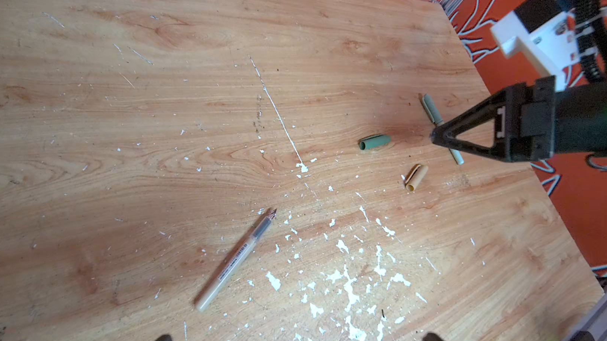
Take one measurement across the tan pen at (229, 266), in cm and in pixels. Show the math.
Actual size ≈ 12.4 cm
Opposite edges: (196, 308), (275, 209)
Size in the image = √((275 − 196)² + (308 − 209)²) = 127 px
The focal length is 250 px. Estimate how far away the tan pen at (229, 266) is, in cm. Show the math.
Distance = focal length × actual size / size in the image = 250 × 12.4 / 127 = 24.4 cm
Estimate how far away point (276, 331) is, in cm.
25.7
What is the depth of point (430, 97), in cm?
47.2
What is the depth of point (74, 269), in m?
0.216
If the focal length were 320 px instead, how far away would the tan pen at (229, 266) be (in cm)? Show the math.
Distance = focal length × actual size / size in the image = 320 × 12.4 / 127 = 31.2 cm
